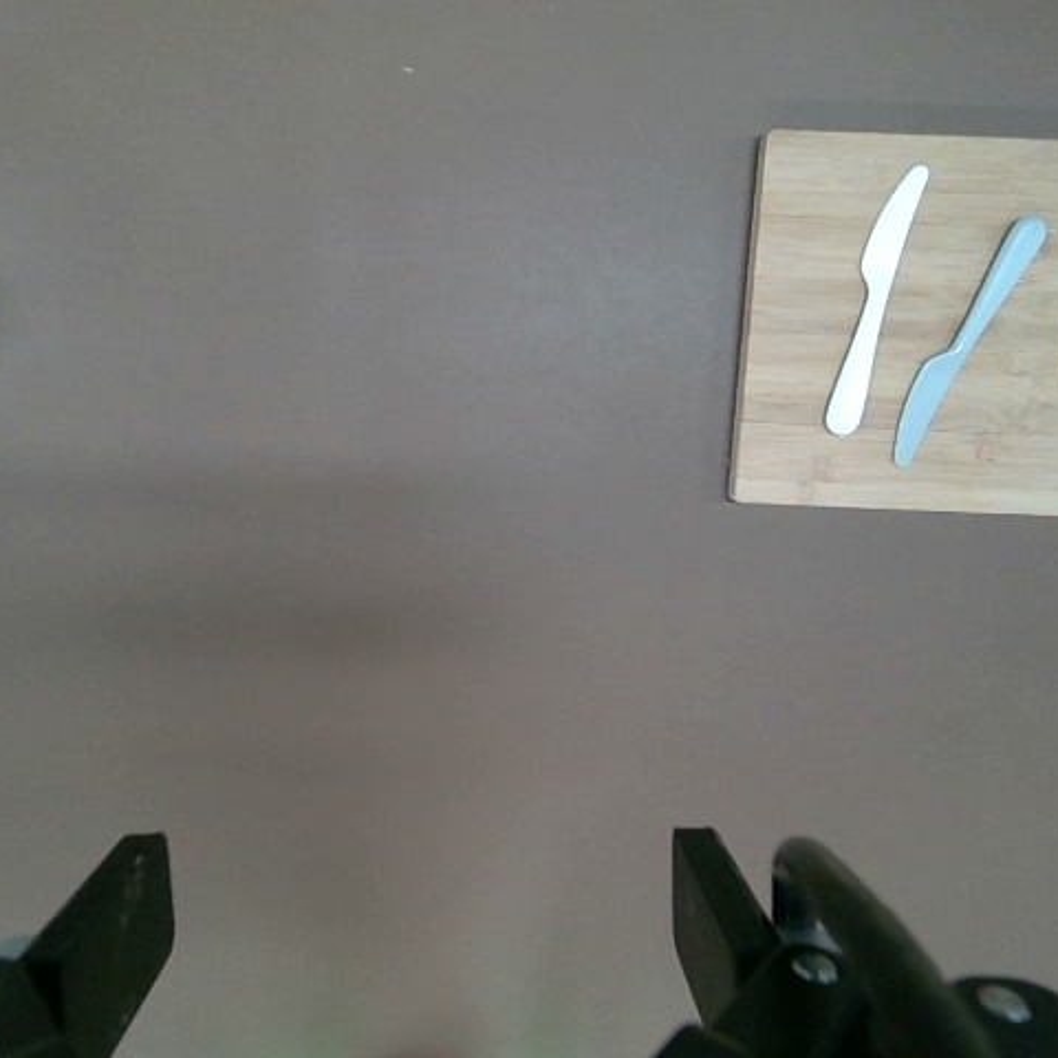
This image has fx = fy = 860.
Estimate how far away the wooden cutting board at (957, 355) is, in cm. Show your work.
Real size ≈ 24.1 cm
Opposite edges: (952, 511), (966, 138)
Size in the image = √((966 - 952)² + (511 - 138)²) = 373 px
Distance = focal length × real size / size in the image = 860 × 24.1 / 373 = 55.6 cm
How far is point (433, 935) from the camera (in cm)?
65.5
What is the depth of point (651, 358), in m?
0.575
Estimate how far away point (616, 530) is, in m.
0.597
